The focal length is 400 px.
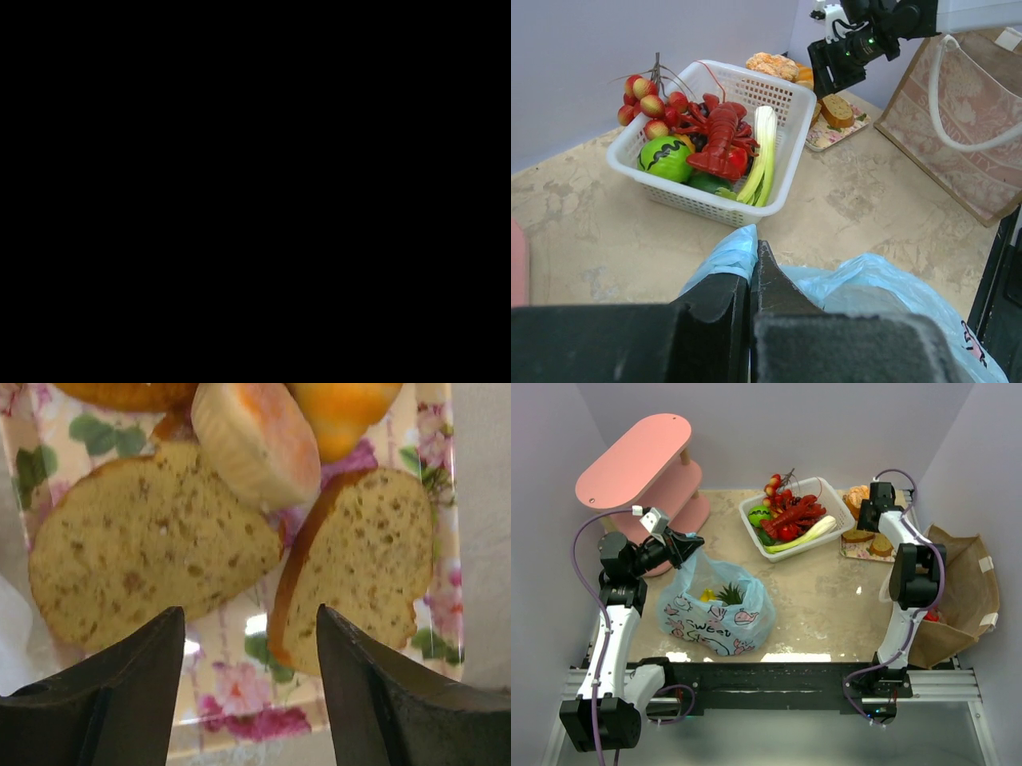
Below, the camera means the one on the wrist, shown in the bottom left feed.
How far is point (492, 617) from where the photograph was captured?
0.791 feet

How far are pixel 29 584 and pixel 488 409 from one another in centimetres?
25.3

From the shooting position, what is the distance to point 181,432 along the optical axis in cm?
17.0

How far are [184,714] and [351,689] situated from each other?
0.486 ft

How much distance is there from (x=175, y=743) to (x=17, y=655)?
0.095m

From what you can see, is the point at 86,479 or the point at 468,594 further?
the point at 468,594

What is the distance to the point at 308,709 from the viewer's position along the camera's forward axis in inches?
9.08

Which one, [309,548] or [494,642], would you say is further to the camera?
[494,642]

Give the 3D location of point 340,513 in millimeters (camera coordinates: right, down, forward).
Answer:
(40, -29, 190)

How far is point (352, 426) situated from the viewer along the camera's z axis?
175 mm

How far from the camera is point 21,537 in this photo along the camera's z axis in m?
0.194

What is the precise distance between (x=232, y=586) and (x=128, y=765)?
0.110 meters

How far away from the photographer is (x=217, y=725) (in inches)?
8.94

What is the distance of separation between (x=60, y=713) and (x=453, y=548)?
20.4 cm

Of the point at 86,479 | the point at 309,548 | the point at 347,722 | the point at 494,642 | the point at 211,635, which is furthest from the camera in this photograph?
the point at 494,642

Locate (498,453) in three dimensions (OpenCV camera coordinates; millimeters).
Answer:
(138, -69, 226)

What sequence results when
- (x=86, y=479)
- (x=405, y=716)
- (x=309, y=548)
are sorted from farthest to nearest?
(x=309, y=548)
(x=86, y=479)
(x=405, y=716)

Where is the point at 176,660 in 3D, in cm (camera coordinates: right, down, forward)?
(-2.6, 2.8, 13.4)

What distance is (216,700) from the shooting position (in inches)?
8.82

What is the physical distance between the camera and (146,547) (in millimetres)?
179

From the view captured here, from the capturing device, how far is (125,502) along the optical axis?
17.3 centimetres

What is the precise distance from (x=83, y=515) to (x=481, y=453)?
0.696ft

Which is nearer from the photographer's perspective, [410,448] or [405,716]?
[405,716]
